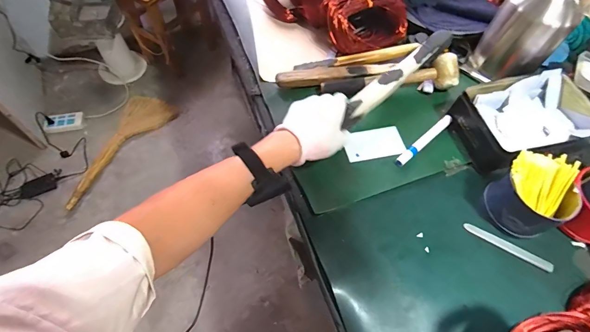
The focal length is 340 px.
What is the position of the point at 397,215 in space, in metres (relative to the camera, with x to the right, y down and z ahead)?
(0.159, 0.077, 0.528)

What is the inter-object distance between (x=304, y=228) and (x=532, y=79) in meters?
0.502

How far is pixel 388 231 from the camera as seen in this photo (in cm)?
51.5

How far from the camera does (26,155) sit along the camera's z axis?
1.494 metres

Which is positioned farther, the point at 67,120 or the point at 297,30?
the point at 67,120

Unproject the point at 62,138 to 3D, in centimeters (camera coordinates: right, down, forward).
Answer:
(-102.3, -12.0, 149.9)

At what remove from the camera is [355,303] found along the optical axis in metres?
0.475

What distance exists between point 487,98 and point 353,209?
33.9cm

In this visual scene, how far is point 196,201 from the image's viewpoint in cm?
42.3

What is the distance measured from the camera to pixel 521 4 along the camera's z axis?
1.972 feet

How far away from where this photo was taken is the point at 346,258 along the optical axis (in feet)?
1.641

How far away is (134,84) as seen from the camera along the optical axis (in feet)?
5.353

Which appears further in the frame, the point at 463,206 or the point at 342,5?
the point at 342,5

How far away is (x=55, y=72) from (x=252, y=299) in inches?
57.15

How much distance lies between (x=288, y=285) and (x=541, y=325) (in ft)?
2.975

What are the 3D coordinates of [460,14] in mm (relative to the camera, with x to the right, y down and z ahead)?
(367, -336, 754)

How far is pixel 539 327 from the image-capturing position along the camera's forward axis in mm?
384

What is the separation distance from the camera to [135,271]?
1.127 feet

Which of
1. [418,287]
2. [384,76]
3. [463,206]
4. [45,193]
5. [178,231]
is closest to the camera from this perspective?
[178,231]

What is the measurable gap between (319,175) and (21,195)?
1.392 m

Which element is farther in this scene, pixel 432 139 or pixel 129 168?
pixel 129 168

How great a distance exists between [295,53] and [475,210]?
448mm

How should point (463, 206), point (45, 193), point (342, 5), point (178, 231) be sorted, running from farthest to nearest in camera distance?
point (45, 193) → point (342, 5) → point (463, 206) → point (178, 231)
